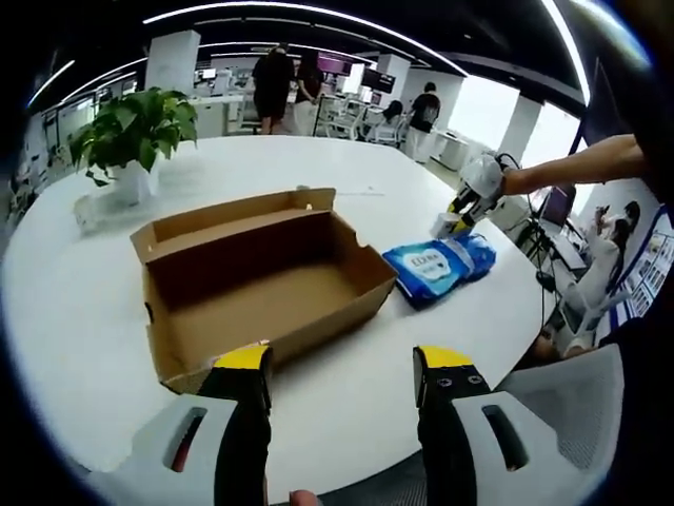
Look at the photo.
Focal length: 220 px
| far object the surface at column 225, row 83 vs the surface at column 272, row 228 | The surface at column 225, row 83. |
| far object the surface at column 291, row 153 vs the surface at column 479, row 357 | The surface at column 291, row 153. |
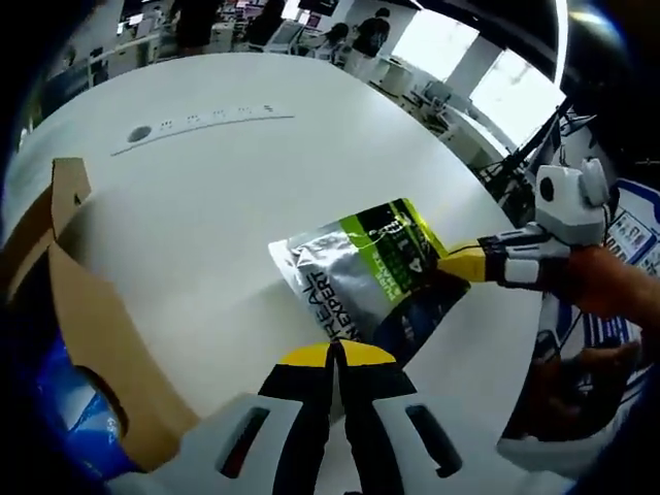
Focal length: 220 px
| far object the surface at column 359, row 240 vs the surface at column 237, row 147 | The surface at column 237, row 147. |
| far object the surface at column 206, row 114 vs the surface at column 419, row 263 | The surface at column 206, row 114. |
